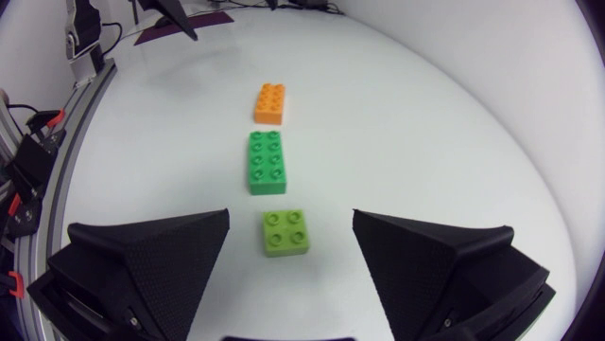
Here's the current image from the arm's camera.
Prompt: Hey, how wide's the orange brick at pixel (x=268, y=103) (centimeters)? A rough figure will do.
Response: 3

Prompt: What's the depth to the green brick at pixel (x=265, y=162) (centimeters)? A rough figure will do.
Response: 19

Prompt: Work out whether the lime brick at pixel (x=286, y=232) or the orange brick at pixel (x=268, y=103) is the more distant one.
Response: orange brick

